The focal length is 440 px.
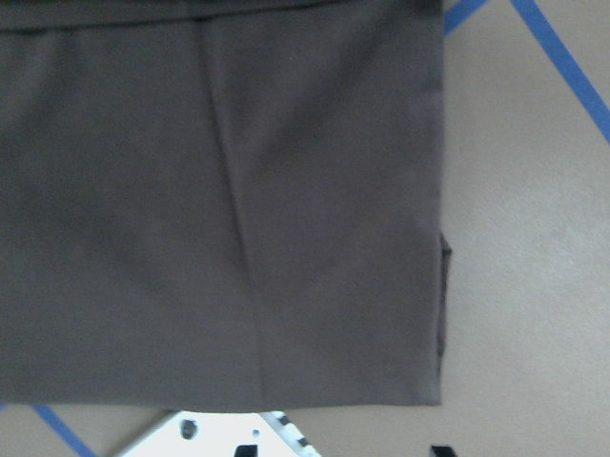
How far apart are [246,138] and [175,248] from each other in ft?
0.254

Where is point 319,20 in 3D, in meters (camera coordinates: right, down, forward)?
(0.007, -0.111, 0.237)

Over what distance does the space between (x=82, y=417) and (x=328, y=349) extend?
17.2 centimetres

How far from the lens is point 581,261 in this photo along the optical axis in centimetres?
25.6

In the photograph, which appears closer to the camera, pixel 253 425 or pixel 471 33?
pixel 471 33

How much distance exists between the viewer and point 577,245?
25.4 cm

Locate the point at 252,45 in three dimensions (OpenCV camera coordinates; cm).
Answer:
(-2.9, -9.9, 24.0)

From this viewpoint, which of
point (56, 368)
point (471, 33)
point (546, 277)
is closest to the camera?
point (471, 33)

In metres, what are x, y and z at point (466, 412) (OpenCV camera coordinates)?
(0.100, 0.116, 0.275)

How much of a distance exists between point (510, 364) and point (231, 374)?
17.2 centimetres

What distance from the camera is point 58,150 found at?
0.255 m

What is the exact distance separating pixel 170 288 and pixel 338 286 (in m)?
0.101

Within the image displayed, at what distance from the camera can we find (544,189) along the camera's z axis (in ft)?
0.817

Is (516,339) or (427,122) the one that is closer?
(427,122)

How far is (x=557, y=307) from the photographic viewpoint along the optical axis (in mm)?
261

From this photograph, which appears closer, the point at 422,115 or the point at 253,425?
the point at 422,115

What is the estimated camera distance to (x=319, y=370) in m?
0.270

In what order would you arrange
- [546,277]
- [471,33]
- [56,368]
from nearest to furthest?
1. [471,33]
2. [546,277]
3. [56,368]

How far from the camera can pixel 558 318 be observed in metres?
0.262

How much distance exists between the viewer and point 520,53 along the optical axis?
237 millimetres

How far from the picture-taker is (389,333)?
0.264m

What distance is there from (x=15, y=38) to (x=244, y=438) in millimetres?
276

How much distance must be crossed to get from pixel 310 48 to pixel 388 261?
126 mm
